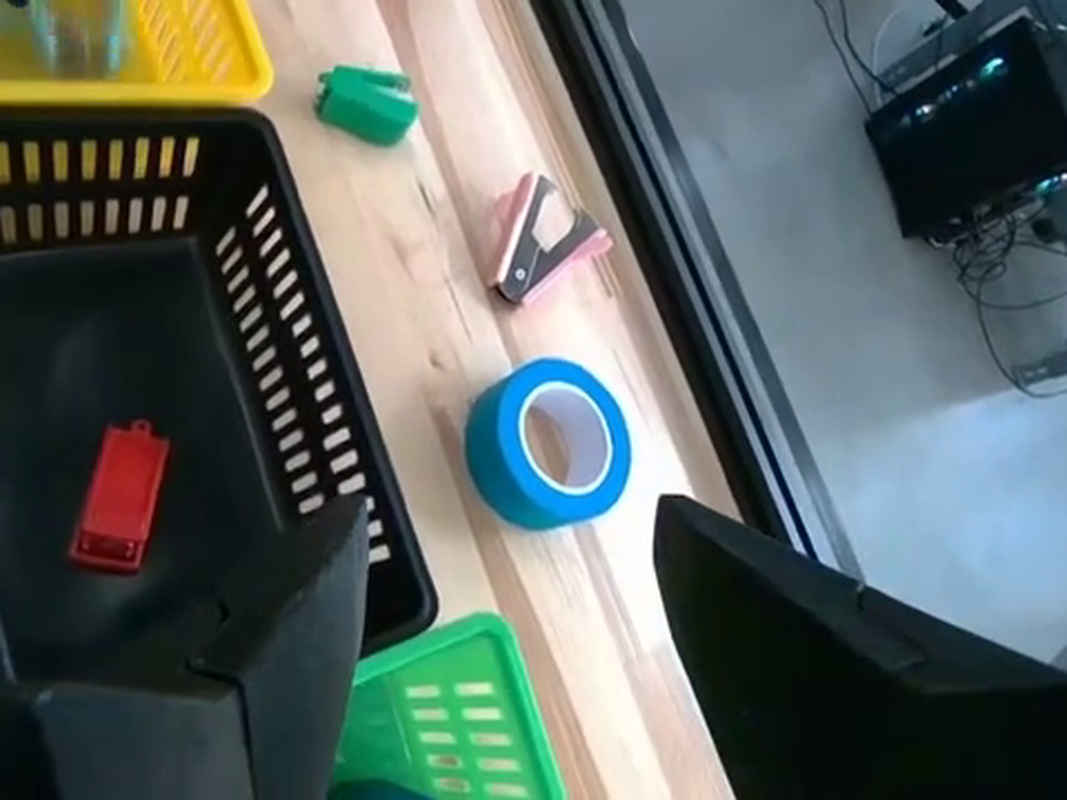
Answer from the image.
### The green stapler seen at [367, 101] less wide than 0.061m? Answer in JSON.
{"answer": true}

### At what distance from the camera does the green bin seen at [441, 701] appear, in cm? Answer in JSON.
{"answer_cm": 21.1}

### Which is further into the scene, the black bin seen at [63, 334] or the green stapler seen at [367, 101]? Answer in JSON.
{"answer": "green stapler"}

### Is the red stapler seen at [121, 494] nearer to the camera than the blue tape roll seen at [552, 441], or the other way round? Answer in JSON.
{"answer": "red stapler"}

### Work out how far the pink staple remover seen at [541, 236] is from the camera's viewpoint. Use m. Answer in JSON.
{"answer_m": 0.303}

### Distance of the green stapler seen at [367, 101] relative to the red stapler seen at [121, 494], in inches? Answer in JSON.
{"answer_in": 7.0}

